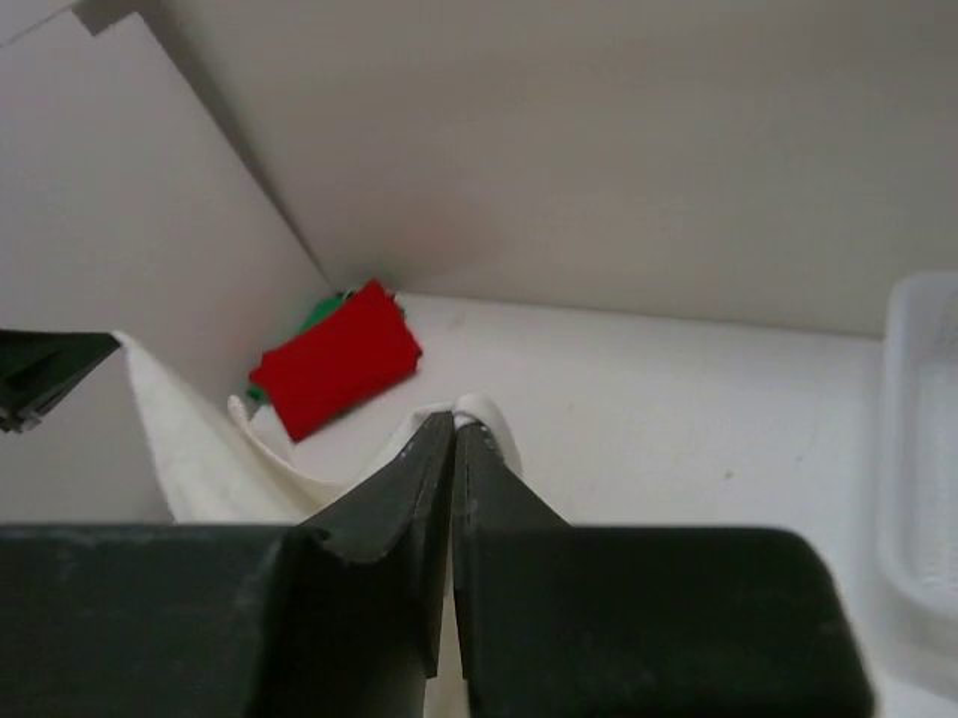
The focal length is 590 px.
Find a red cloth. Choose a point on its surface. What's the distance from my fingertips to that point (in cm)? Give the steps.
Where the fingertips would meet: at (454, 433), depth ≈ 14.9 cm
Red cloth: at (361, 350), depth ≈ 90.0 cm
Ahead = object depth − fingertip depth = 90.0 − 14.9 = 75.1 cm
Right of the fingertips ≈ -17.4 cm
Down from the fingertips ≈ -4.3 cm
Total distance = √(ahead² + right² + down²) = √(75.1² + (-17.4)² + (-4.3)²) = 77.2 cm
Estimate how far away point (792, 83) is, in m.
0.500
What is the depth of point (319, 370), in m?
0.892
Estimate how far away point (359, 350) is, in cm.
90.0
